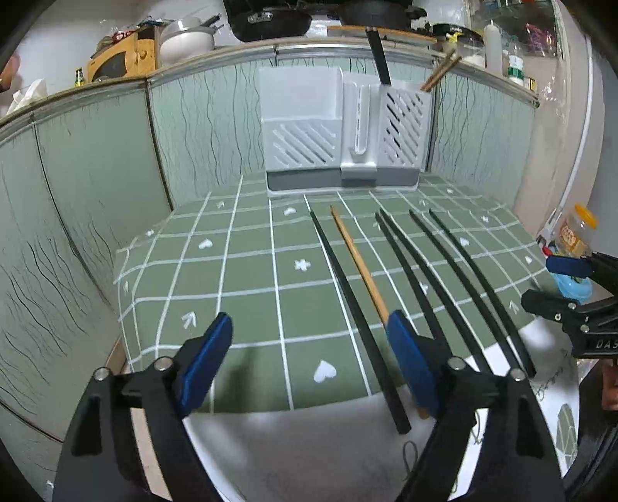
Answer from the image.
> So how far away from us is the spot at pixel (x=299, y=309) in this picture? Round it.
7 inches
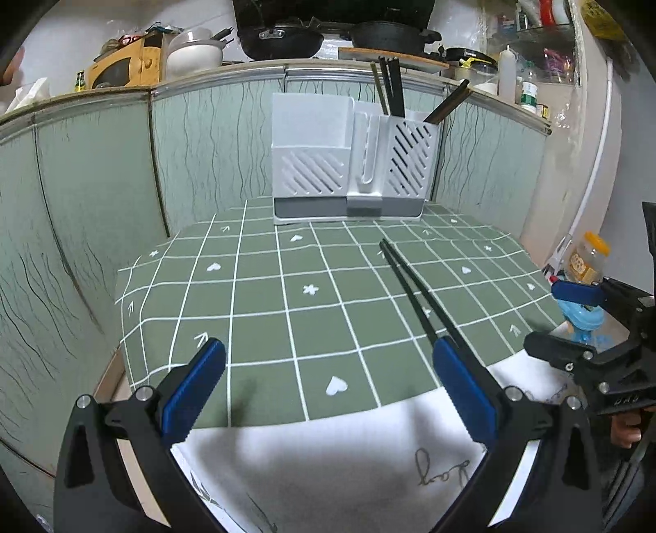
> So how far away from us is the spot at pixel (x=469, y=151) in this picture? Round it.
24 inches
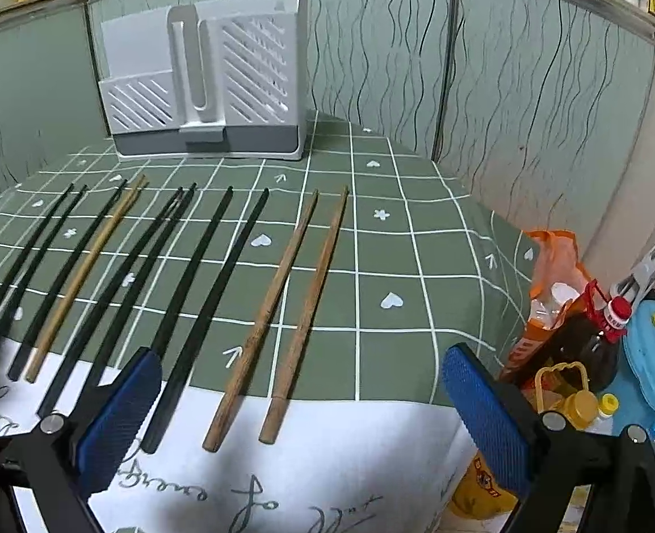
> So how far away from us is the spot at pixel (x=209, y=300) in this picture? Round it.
9 inches
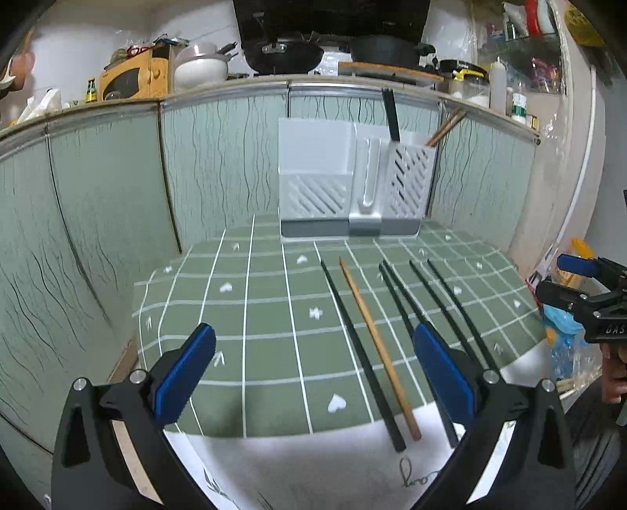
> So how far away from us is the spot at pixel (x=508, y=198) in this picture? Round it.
25 inches
